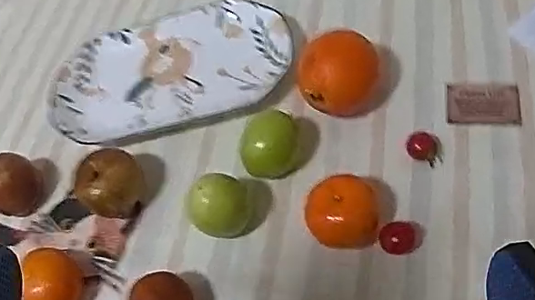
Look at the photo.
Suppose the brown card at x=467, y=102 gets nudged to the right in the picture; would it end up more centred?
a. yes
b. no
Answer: b
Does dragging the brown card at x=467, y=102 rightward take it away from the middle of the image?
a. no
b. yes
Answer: b
